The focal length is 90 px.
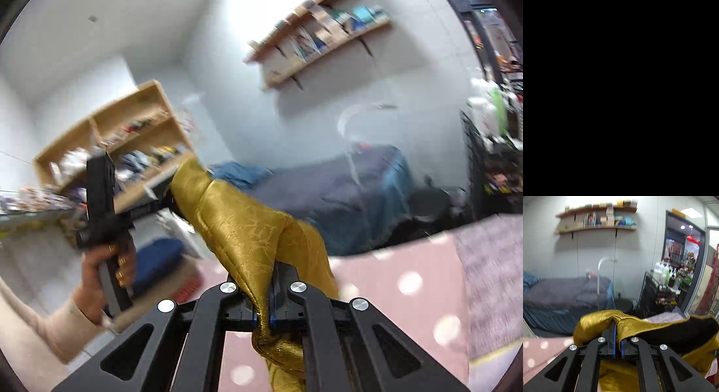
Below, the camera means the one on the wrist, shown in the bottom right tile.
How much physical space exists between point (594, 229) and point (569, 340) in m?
1.568

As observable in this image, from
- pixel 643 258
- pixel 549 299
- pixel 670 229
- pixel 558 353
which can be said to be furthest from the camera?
pixel 670 229

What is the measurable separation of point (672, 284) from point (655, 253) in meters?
0.654

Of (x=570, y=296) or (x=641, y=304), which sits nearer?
(x=570, y=296)

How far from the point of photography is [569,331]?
112.6 cm

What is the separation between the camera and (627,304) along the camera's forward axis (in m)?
1.393

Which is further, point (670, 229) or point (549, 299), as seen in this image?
point (670, 229)

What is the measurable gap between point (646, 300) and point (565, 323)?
1.220 meters

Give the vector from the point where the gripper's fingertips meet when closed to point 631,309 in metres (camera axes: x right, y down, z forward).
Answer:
(0.162, 0.195, 1.219)

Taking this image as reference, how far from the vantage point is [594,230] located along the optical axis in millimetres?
1205

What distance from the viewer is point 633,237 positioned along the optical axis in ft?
4.182

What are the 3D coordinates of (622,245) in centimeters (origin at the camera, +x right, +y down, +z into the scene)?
(3.7, -78.7, 133.5)

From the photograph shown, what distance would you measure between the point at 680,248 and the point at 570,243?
159.29 inches

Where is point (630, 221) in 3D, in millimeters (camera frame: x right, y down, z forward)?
(140, -1069, 1025)

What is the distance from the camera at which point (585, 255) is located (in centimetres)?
139.1

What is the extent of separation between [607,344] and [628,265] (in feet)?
4.997

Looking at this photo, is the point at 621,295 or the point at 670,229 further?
the point at 670,229

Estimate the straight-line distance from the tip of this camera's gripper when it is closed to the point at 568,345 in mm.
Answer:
626

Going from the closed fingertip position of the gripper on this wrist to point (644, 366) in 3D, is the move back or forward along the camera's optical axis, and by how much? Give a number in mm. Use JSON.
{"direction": "back", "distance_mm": 80}

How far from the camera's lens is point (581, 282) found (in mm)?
1247

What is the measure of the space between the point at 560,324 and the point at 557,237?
156.5 cm

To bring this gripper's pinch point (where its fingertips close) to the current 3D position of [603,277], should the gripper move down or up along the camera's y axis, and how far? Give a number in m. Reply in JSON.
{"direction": "up", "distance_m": 0.284}

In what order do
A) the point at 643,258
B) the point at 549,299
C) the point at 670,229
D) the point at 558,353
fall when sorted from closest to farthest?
1. the point at 558,353
2. the point at 549,299
3. the point at 643,258
4. the point at 670,229

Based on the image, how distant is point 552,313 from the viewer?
999mm

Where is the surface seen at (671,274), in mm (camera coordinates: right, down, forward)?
(664, -267, 1067)

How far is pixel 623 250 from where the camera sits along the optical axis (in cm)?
137.7

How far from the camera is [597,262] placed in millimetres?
1462
